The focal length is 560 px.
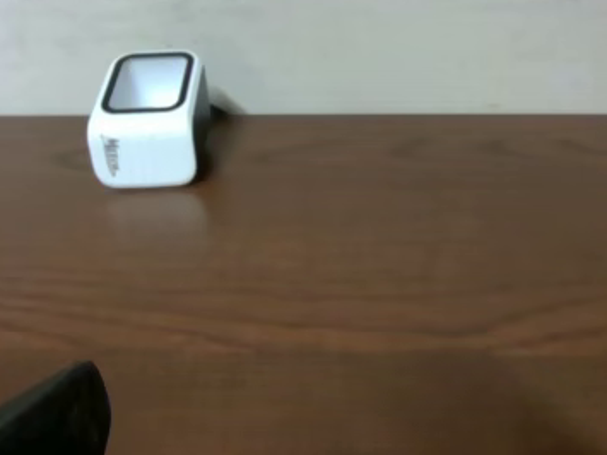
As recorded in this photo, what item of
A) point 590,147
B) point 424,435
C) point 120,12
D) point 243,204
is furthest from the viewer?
point 120,12

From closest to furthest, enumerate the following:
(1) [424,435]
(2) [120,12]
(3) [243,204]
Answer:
(1) [424,435] < (3) [243,204] < (2) [120,12]

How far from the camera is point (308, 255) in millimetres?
399

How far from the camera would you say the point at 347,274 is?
14.87 inches

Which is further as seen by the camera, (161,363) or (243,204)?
(243,204)

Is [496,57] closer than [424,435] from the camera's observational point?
No

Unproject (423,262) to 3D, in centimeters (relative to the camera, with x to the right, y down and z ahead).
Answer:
(8.4, 2.4, 38.0)

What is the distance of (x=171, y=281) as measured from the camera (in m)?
0.390

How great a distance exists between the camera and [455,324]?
32.8 cm

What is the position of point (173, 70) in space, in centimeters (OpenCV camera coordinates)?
(-11.6, -14.3, 51.6)

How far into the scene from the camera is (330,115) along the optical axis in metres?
0.607

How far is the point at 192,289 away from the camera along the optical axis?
0.381m

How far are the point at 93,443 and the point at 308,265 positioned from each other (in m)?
0.294

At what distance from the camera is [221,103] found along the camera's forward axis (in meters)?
0.624

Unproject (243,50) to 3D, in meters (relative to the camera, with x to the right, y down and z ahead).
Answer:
(-0.061, -0.186, 0.585)

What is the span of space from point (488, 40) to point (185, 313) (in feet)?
1.300

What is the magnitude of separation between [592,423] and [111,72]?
1.533 ft

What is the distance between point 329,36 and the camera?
1.845ft

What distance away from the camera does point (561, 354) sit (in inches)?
11.77

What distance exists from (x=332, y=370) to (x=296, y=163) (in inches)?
9.93

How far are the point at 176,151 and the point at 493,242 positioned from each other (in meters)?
0.266

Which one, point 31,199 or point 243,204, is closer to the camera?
point 243,204

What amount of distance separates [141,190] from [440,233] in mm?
261
